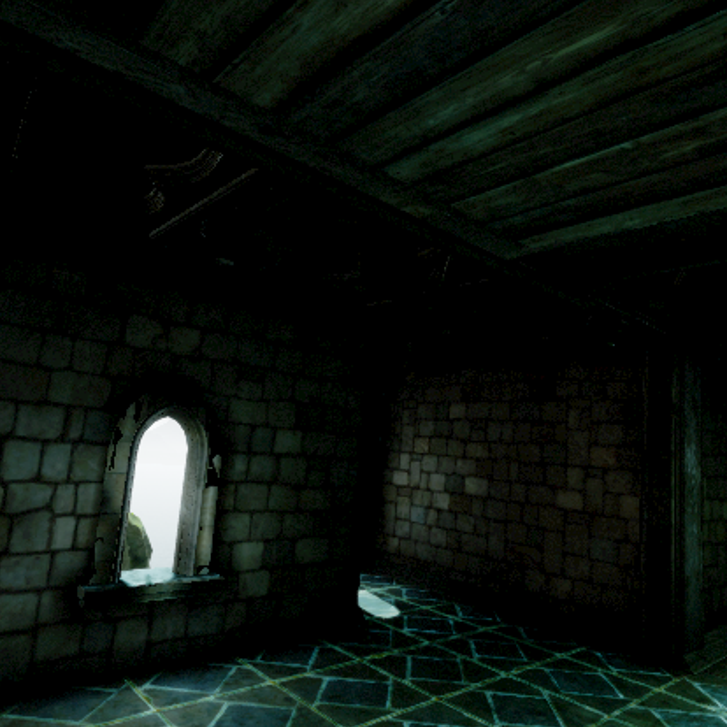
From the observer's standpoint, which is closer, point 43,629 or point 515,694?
point 43,629

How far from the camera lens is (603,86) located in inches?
108

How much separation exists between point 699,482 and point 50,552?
27.6 feet

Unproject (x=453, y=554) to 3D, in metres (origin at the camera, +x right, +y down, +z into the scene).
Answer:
(1.73, 3.63, 10.60)

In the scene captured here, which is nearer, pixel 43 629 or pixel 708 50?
pixel 708 50

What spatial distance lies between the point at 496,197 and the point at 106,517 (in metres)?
4.98

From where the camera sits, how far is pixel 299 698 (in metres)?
5.65

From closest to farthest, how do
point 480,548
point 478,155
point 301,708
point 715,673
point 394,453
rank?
point 478,155, point 301,708, point 715,673, point 480,548, point 394,453

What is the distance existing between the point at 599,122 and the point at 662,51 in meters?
0.55

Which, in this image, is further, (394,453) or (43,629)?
(394,453)

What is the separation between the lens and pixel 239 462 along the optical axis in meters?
6.97

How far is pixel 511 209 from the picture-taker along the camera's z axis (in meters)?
4.16

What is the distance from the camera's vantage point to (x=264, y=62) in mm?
2795

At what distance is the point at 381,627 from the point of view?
26.5ft

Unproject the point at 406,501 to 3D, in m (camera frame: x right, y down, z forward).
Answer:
(0.92, 2.91, 11.75)

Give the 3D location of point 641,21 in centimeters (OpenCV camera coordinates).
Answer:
(116, -142, 232)

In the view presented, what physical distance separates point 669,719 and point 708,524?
396 centimetres

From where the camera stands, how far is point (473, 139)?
3.30 metres

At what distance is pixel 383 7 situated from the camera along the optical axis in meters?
2.38

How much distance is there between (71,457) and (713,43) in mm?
6055

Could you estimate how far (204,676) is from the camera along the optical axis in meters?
6.00

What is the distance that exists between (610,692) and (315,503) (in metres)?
4.16

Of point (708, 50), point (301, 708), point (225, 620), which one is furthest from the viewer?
point (225, 620)
